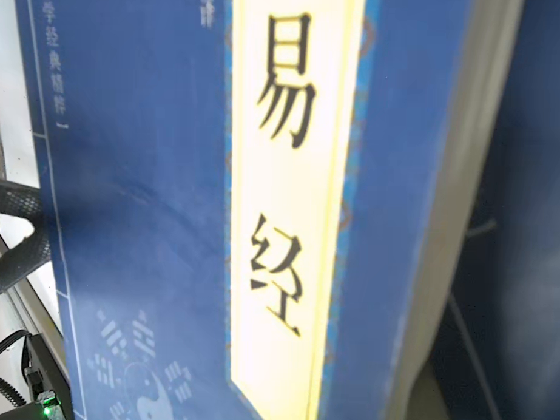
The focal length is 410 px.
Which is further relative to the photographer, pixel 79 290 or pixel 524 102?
pixel 79 290

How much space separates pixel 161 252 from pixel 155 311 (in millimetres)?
17

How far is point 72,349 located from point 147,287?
0.230 feet

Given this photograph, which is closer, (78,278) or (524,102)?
(524,102)

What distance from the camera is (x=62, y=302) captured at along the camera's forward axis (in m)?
0.151

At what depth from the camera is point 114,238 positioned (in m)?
0.116

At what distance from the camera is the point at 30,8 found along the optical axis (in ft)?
0.394

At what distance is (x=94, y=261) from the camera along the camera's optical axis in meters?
0.129

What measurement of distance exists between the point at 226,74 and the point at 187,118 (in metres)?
0.015

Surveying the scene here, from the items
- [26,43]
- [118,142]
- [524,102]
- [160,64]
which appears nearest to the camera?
[524,102]

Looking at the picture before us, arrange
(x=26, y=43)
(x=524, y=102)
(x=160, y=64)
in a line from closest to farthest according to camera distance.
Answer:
(x=524, y=102)
(x=160, y=64)
(x=26, y=43)

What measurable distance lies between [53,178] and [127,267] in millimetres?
45

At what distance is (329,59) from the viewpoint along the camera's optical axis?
0.052 m

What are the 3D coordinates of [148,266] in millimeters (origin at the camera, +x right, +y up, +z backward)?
(-32, -14, -103)

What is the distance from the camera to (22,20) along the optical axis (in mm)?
124

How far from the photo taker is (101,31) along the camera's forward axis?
99mm

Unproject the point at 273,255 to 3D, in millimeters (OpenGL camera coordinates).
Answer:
(-1, -7, -64)

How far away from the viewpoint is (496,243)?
5.4cm

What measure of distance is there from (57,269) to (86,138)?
0.187ft

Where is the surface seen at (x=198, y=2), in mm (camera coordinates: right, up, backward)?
(-13, 31, -72)

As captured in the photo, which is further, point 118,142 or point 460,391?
point 118,142

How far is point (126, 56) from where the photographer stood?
93 millimetres

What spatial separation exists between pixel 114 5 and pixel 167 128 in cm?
2.8
